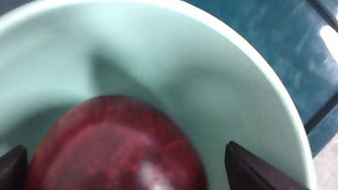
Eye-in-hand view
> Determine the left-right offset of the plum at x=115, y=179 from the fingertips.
Left 0.4cm.
